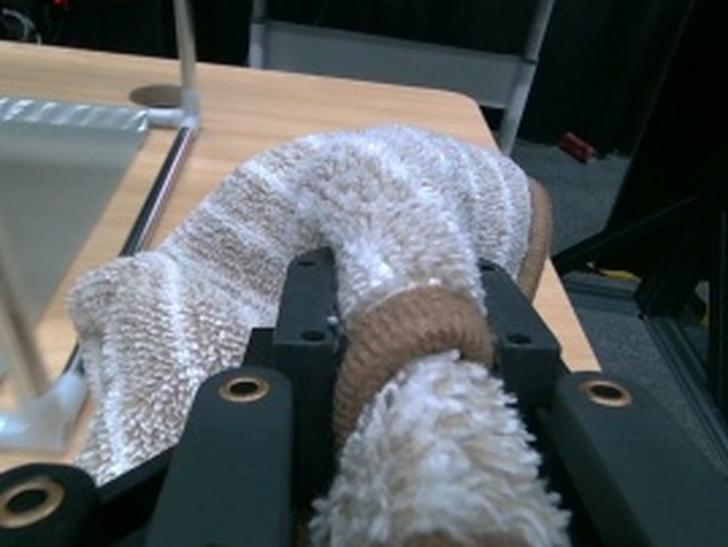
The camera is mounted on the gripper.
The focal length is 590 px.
- closer to viewer point [44, 448] vs the cloth at [380, 209]: the cloth at [380, 209]
- point [120, 41] or point [347, 291] nearer camera: point [347, 291]
- depth at point [491, 364]: 8.0 cm
- proximity winner point [431, 85] vs point [550, 55]: point [431, 85]
- point [266, 47] depth value: 161.2 cm
- spatial distance the cloth at [380, 209] to point [347, 291]: 1.9 cm
